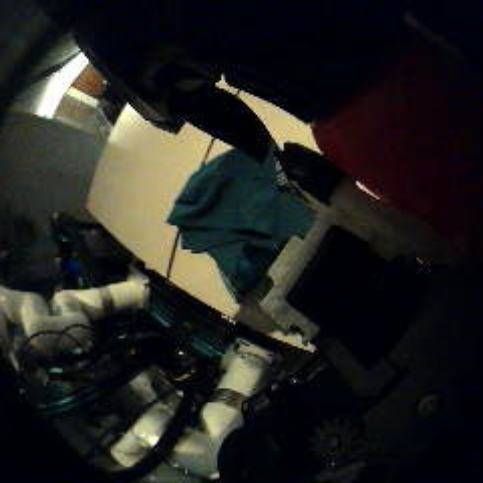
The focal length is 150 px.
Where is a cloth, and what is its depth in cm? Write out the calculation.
Position in the image: (232, 214)
Endpoints: (205, 250), (275, 177)
Size in the image = √((275 - 205)² + (250 - 177)²) = 101 px
Actual size ≈ 19.7 cm
Distance from the camera = focal length · actual size / size in the image = 150 · 19.7 / 101 = 29.3 cm
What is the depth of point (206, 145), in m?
0.358
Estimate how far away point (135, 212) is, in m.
0.441
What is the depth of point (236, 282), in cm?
28.6
